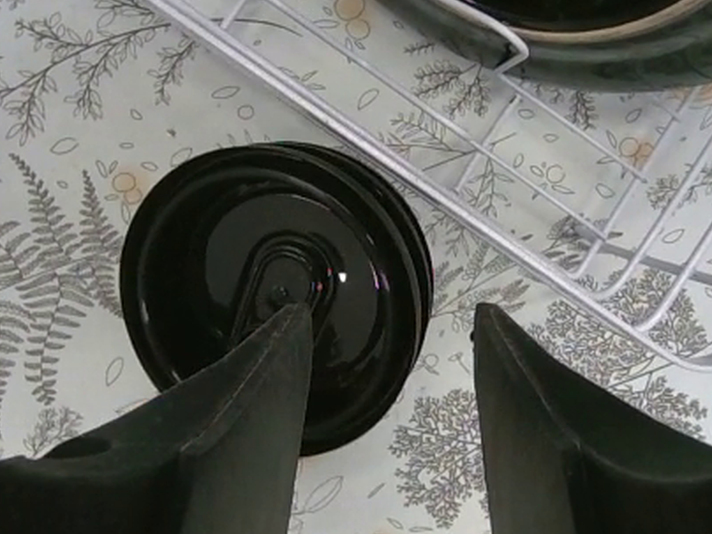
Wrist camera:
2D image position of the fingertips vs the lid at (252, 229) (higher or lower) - lower
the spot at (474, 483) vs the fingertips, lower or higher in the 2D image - lower
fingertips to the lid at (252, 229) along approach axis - 0.054 m
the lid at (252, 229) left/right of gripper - left
